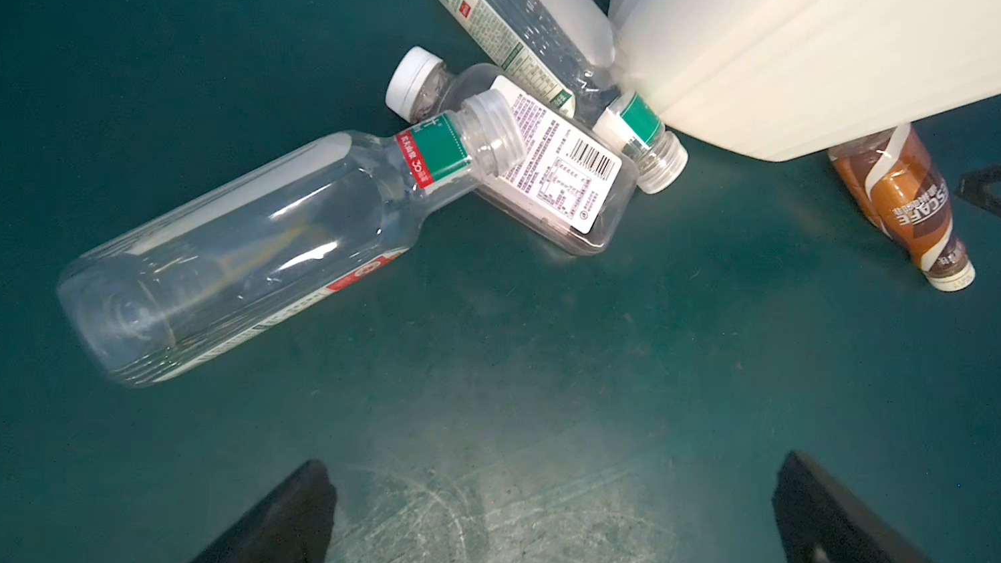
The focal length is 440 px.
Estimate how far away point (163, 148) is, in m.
0.248
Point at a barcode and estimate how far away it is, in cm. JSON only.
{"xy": [587, 154], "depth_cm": 27.7}
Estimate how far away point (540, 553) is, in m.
0.273
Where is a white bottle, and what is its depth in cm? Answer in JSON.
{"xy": [182, 288], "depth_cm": 18.1}
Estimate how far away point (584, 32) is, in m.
0.270
